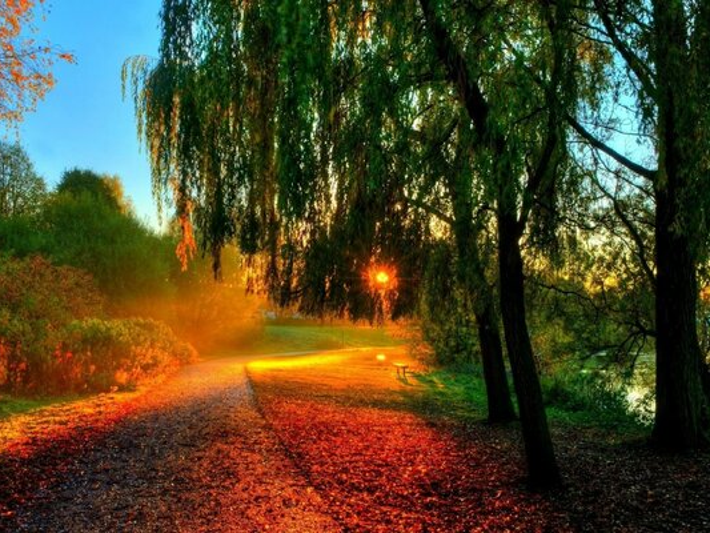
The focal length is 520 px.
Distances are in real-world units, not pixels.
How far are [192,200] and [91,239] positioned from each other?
2081 cm

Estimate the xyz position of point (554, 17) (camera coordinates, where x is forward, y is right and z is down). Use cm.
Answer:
(540, 207, -258)

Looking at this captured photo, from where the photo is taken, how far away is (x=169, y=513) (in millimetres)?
5389

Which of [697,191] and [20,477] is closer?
[697,191]

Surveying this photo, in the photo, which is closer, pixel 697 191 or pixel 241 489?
pixel 697 191

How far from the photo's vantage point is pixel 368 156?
215 inches

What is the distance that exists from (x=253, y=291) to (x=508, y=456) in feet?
17.9

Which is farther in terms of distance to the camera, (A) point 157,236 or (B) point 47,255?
(A) point 157,236

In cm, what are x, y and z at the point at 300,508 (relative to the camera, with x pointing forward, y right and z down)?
(552, -57, 254)

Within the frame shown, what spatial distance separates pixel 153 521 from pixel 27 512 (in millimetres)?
1360

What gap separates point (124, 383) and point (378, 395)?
677cm

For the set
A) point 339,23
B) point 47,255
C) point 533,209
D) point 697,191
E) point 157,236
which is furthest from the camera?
point 157,236

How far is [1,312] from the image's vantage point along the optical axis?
40.2 feet

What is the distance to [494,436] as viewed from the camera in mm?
9258

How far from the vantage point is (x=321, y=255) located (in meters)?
8.46

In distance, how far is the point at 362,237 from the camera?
812 cm

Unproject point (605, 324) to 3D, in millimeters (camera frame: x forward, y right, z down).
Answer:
(10568, 5093, 1178)

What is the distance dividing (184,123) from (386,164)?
3.57m

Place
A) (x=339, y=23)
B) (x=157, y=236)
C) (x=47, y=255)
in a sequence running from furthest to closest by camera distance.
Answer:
(x=157, y=236)
(x=47, y=255)
(x=339, y=23)

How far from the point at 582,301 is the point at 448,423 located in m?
3.58

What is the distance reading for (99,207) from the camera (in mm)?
28253

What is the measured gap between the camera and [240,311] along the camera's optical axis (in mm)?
34244

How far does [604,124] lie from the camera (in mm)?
7034
